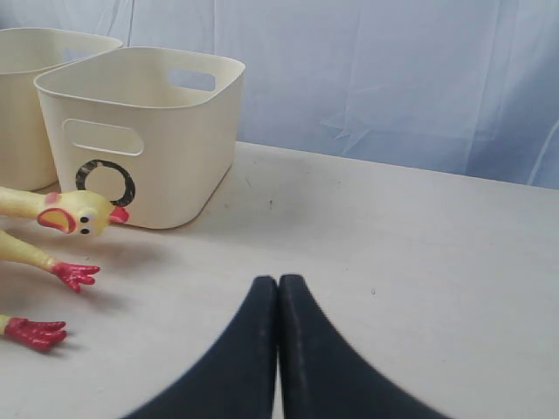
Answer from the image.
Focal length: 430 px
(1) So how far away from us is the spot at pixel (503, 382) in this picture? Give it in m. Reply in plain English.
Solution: The range from the camera to the spot at pixel (503, 382) is 0.335 m.
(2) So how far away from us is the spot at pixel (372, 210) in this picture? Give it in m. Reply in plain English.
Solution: The range from the camera to the spot at pixel (372, 210) is 0.552 m.
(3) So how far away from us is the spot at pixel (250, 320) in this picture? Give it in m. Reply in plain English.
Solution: The range from the camera to the spot at pixel (250, 320) is 0.090 m.
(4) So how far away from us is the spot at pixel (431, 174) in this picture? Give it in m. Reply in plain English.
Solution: The range from the camera to the spot at pixel (431, 174) is 0.670 m.
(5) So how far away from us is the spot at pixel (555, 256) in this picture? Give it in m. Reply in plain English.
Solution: The range from the camera to the spot at pixel (555, 256) is 0.492 m.
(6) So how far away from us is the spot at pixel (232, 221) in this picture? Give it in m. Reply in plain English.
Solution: The range from the camera to the spot at pixel (232, 221) is 0.500 m.
